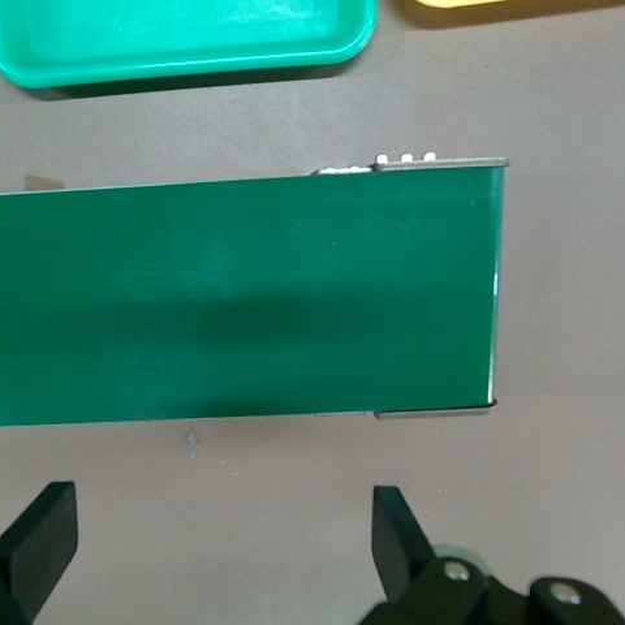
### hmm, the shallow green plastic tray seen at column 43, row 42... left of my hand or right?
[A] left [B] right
A

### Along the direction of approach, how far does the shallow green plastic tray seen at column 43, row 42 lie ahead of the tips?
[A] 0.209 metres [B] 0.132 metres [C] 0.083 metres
A

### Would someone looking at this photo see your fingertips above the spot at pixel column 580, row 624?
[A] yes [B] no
A

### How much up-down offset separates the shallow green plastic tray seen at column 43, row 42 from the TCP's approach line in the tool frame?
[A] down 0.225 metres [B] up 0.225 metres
B

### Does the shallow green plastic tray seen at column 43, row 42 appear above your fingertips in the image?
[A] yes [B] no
A

